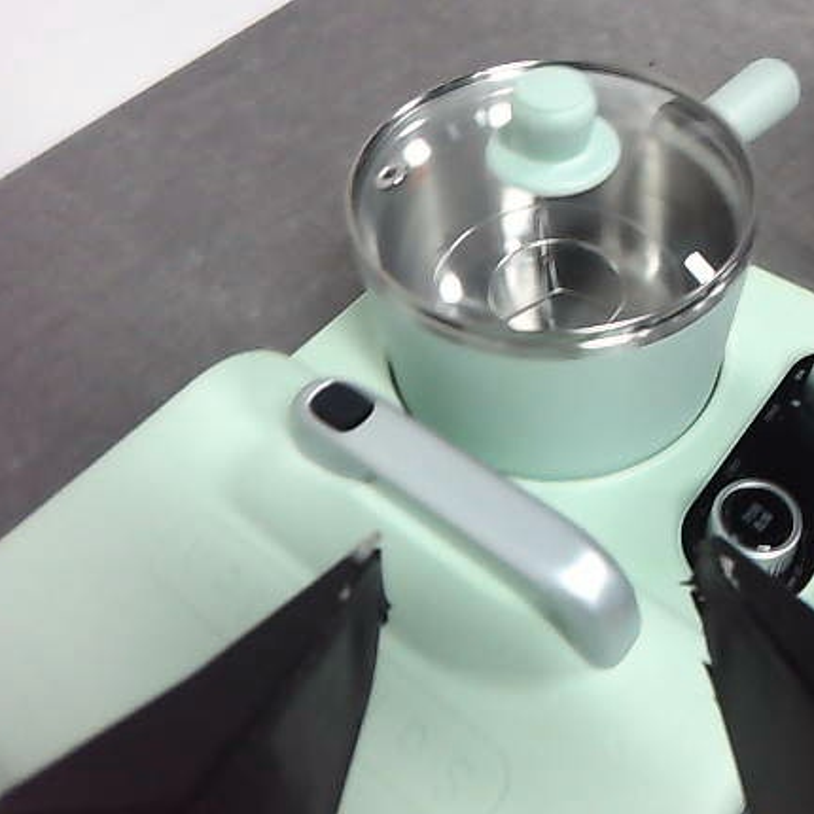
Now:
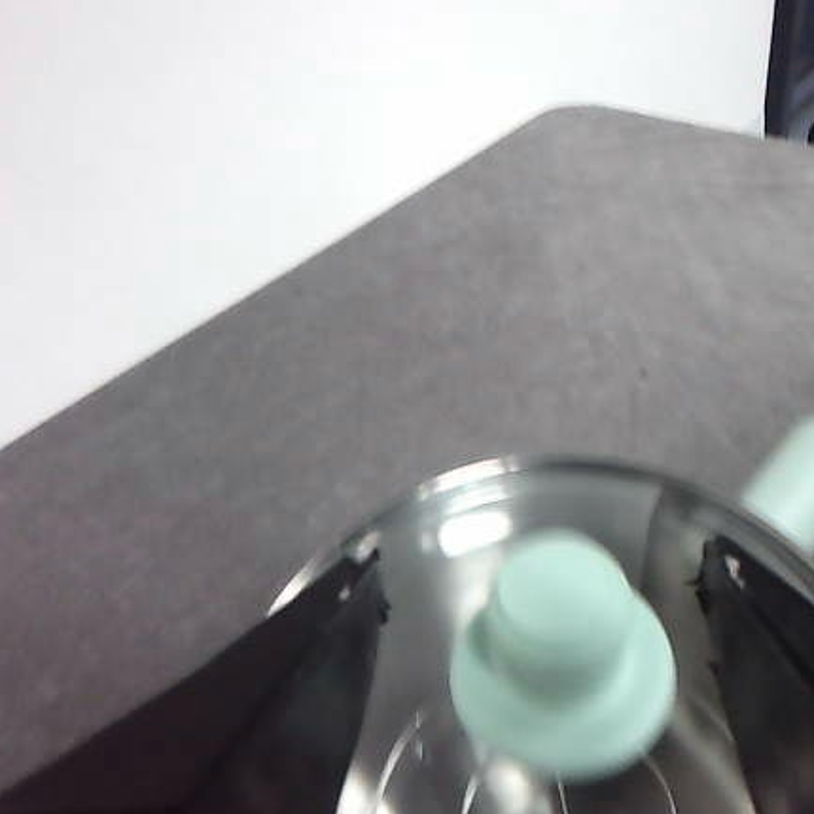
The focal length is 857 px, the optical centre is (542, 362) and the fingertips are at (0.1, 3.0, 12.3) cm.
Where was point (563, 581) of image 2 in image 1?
[557, 88]
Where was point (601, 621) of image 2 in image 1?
[576, 109]
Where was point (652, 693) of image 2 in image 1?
[603, 161]
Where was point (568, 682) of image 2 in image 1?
[557, 145]
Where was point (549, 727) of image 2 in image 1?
[542, 170]
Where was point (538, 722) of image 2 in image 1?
[536, 167]
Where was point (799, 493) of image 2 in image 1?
[742, 102]
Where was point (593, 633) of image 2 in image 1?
[571, 114]
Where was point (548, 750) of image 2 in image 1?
[540, 182]
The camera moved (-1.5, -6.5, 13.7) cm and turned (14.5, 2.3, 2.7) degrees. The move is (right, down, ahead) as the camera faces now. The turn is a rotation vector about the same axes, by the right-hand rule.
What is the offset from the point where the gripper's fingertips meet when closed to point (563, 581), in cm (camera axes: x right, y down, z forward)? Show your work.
In image 1: (557, 88)
Lens distortion: small
Corrected for the turn = (557, 88) rotated by (-14.5, -2.3, -2.7) degrees = (515, 314)
Parallax in y = 314 - 581 = -267 px
Pixels from centre = 314 - 362 = -48 px
Depth = (focal length * move down - pixels from centre * move ahead) / parallax = (857 * (-6.5) - (-48) * 13.7) / (-267) = (-5570.5 - (-657.6)) / (-267) = -4912.9 / (-267) = 18.4 cm
Right of the camera = (x - centre x) * depth / focal length = (563 - 542) * 18.4 / 857 = 0.5 cm
Down from the camera = (y - centre y) * depth / focal length = (581 - 362) * 18.4 / 857 = 4.7 cm
Offset = (right, down, depth) - fingertips = (0.5, 4.7, 18.4) - (0.1, 3.0, 12.3) = (0.4, 1.7, 6.1) cm
Between the fingers? no
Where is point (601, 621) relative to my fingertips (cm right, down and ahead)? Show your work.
In image 1: (576, 109)
Lens distortion: small
Corrected for the turn = (576, 109) rotated by (-14.5, -2.3, -2.7) degrees = (534, 332)
Parallax in y = 332 - 621 = -289 px
Pixels from centre = 332 - 362 = -30 px
Depth = (focal length * move down - pixels from centre * move ahead) / parallax = (857 * (-6.5) - (-30) * 13.7) / (-289) = (-5570.5 - (-411)) / (-289) = -5159.5 / (-289) = 17.9 cm
Right of the camera = (x - centre x) * depth / focal length = (601 - 542) * 17.9 / 857 = 1.2 cm
Down from the camera = (y - centre y) * depth / focal length = (621 - 362) * 17.9 / 857 = 5.4 cm
Offset = (right, down, depth) - fingertips = (1.2, 5.4, 17.9) - (0.1, 3.0, 12.3) = (1.1, 2.4, 5.6) cm
Between the fingers? no
